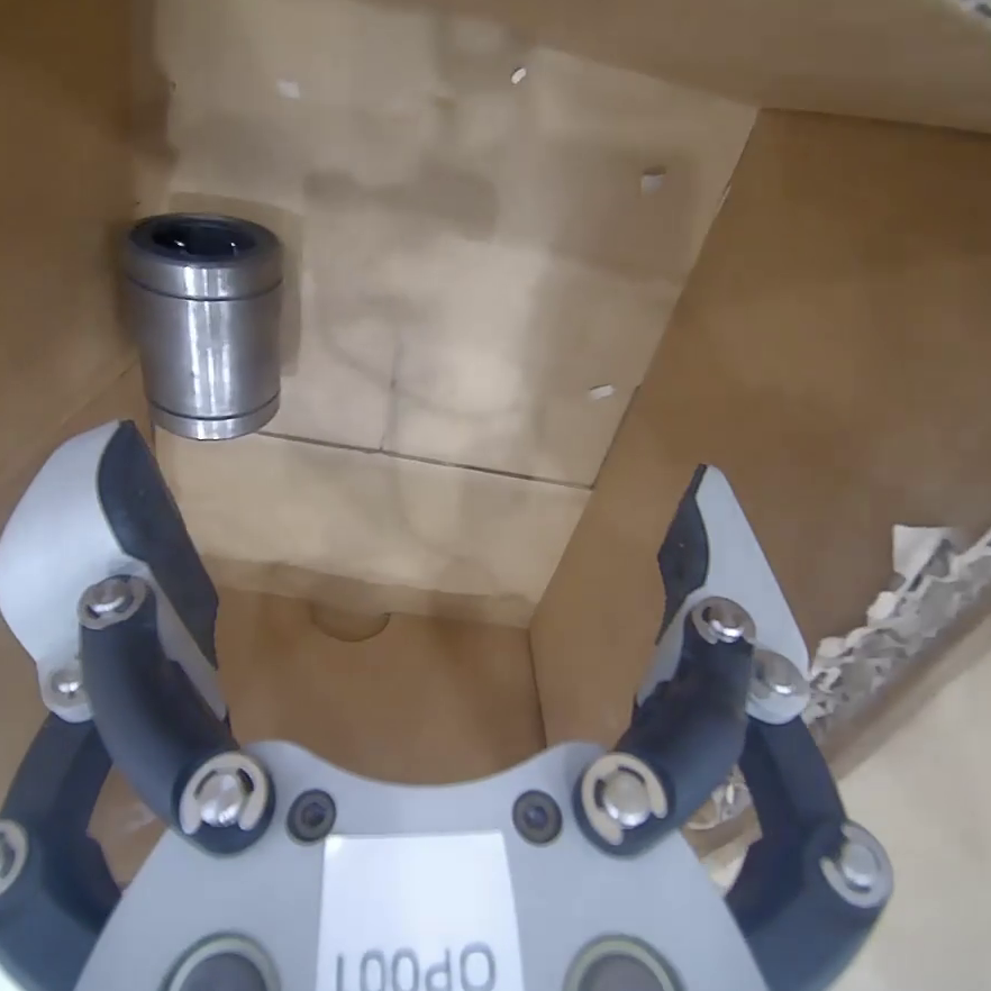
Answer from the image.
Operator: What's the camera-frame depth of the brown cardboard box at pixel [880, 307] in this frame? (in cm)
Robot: 12.6 cm
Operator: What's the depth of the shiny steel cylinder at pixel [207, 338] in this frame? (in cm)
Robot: 17.8 cm
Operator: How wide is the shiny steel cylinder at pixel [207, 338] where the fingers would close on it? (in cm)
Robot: 5.1 cm
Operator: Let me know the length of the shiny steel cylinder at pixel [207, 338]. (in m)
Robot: 0.081 m
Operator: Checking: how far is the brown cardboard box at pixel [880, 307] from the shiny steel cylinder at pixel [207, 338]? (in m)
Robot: 0.192 m
